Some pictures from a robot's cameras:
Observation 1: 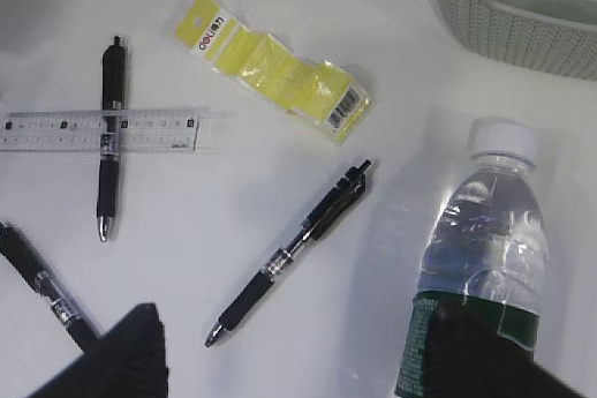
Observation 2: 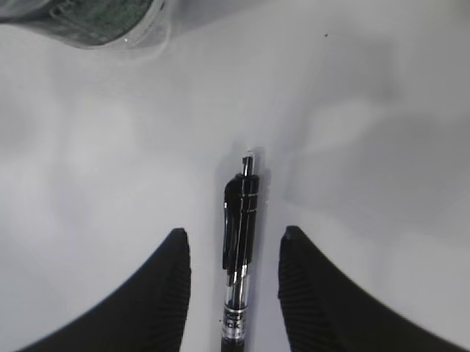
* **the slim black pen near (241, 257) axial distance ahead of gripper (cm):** 4
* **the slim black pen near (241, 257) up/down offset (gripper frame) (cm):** down by 4
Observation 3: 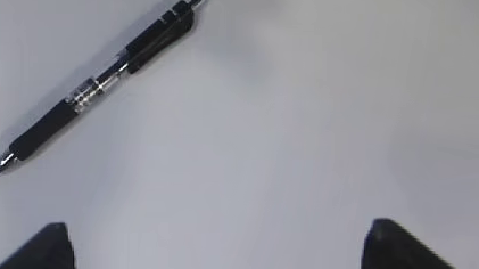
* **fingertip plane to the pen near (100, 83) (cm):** 19
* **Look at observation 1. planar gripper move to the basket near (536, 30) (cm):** right by 13, then up by 3
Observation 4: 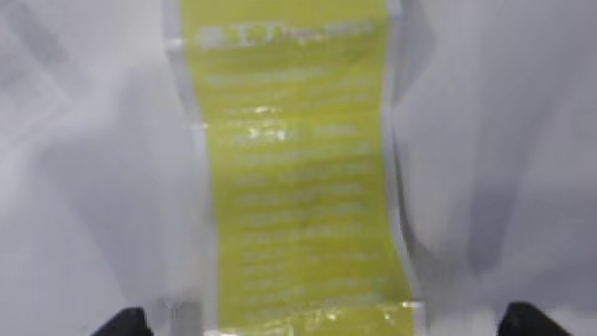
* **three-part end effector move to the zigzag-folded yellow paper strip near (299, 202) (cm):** left by 0, then up by 2, then forward by 1
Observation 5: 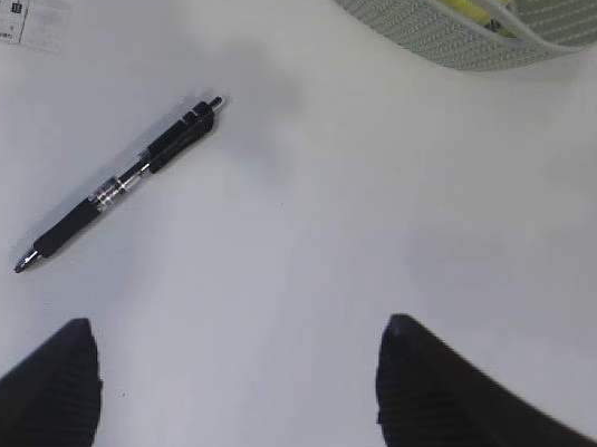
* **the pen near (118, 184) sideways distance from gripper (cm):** left by 6
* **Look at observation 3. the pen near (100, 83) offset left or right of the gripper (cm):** left by 6
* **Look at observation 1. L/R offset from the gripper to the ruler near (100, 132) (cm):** left by 12
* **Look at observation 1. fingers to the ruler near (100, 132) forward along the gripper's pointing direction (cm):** 27
